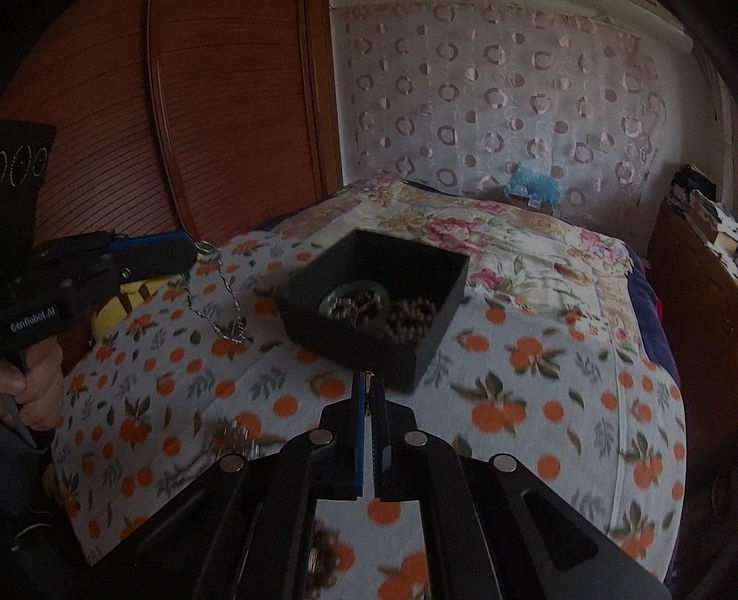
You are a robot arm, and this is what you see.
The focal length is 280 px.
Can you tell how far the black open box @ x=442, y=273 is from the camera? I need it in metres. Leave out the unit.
0.264

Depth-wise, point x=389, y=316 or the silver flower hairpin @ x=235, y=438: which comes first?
silver flower hairpin @ x=235, y=438

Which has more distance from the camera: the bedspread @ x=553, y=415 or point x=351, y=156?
point x=351, y=156

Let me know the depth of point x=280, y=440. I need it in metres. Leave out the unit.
0.187

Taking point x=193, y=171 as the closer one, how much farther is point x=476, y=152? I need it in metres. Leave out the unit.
0.892

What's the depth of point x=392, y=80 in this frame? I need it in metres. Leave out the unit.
1.521

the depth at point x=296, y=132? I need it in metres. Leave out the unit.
1.036

